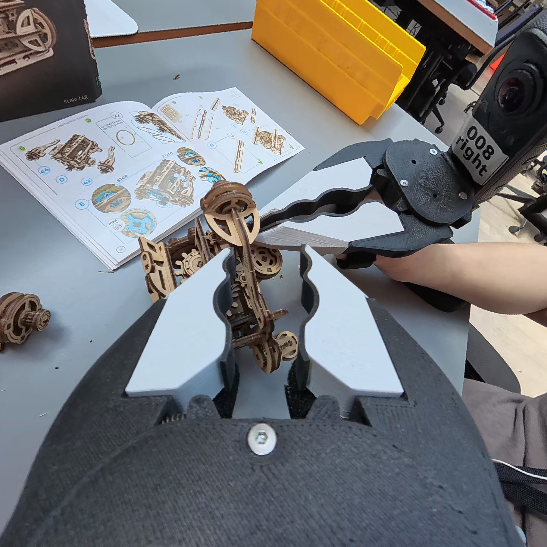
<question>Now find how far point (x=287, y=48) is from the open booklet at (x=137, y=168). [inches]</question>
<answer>The distance from the open booklet at (x=137, y=168) to point (x=287, y=48) is 15.7 in.</answer>
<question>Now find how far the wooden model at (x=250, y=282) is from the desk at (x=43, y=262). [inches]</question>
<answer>The distance from the desk at (x=43, y=262) to the wooden model at (x=250, y=282) is 6.2 in.</answer>
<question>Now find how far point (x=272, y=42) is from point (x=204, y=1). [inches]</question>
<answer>The distance from point (x=204, y=1) to point (x=272, y=42) is 6.2 in.</answer>
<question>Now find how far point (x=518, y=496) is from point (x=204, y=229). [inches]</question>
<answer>The distance from point (x=204, y=229) to point (x=518, y=496) is 14.4 in.</answer>
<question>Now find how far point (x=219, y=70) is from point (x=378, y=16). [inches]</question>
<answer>The distance from point (x=378, y=16) to point (x=219, y=70) is 14.8 in.</answer>
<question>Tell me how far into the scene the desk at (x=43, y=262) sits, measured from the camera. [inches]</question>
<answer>The desk at (x=43, y=262) has a depth from the camera of 6.8 in.</answer>
